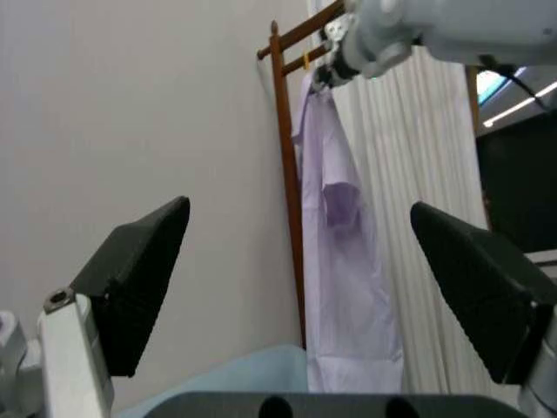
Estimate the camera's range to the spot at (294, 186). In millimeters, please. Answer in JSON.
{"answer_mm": 984}
